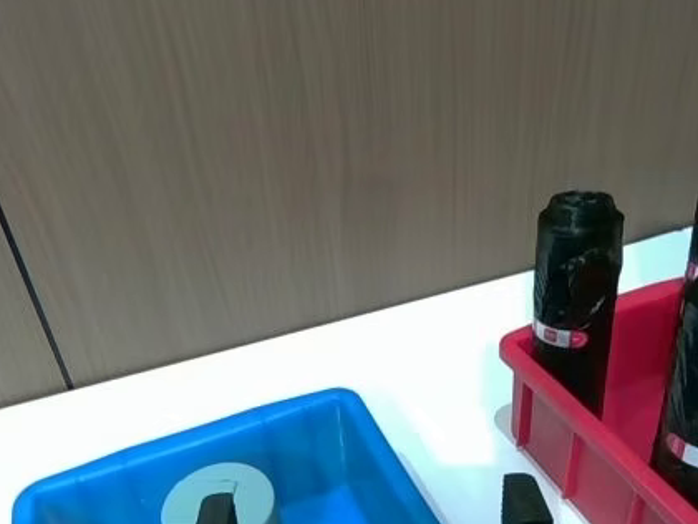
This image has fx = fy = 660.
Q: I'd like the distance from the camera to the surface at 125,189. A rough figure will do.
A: 44 cm
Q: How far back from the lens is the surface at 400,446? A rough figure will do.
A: 42 cm
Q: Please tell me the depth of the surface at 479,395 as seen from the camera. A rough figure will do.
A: 45 cm
